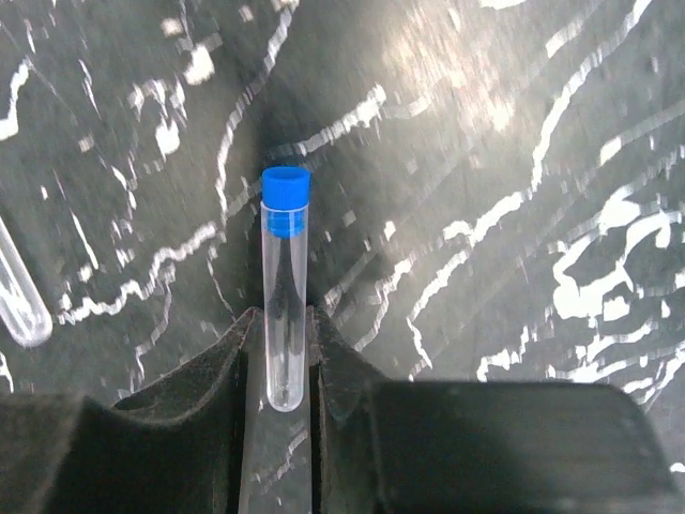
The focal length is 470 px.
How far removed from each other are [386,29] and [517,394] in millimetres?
105

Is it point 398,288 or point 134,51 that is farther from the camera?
point 398,288

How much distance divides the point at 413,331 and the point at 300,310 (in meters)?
0.04

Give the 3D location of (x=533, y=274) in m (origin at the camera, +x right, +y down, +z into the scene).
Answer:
(0.059, 0.006, 0.149)

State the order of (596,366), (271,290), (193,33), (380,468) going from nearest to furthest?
1. (380,468)
2. (193,33)
3. (271,290)
4. (596,366)

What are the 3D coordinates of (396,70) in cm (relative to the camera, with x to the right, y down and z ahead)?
(1.4, -4.8, 12.1)

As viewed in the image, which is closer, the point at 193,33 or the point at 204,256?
the point at 193,33

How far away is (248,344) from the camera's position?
0.12 meters

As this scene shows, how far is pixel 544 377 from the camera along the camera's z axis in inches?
6.63

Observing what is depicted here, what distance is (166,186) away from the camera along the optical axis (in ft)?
0.43

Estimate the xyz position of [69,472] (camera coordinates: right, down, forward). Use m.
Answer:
(-0.022, 0.017, 0.035)

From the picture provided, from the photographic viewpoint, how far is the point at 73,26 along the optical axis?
0.11 m

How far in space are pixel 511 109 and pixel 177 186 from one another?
0.10 m

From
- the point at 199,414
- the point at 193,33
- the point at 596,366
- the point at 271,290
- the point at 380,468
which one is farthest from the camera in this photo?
the point at 596,366

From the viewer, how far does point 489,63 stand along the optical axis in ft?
0.40

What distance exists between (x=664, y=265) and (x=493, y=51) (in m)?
0.09

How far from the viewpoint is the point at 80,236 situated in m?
0.14

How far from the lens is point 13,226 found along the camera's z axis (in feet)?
0.45

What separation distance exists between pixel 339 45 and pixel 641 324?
0.13 m

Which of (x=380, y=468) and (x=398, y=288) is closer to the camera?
(x=380, y=468)

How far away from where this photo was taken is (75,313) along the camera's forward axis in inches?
5.96

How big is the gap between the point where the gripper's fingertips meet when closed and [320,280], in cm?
1.7

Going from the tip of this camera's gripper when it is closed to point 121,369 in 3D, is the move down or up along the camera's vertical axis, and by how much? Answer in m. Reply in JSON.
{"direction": "down", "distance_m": 0.022}

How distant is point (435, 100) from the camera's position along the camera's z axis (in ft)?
0.41

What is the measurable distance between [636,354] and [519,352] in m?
0.04

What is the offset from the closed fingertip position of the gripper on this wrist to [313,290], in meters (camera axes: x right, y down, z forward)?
(0.010, -0.008, 0.002)

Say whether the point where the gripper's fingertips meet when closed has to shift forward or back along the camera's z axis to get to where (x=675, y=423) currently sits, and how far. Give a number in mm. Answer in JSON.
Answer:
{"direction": "forward", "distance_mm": 31}
